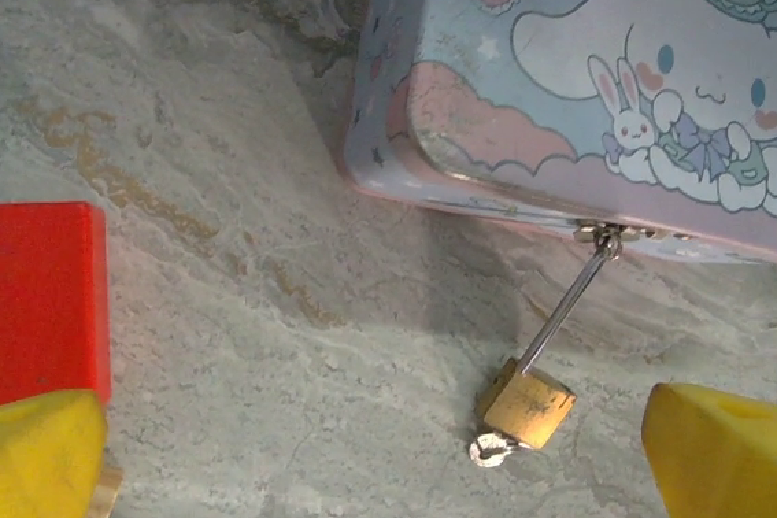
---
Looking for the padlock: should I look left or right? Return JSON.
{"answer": "right"}
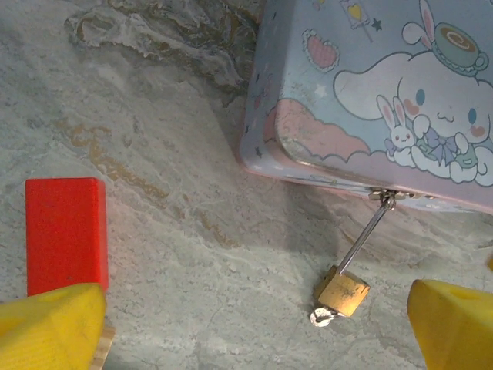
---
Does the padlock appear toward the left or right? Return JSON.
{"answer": "right"}
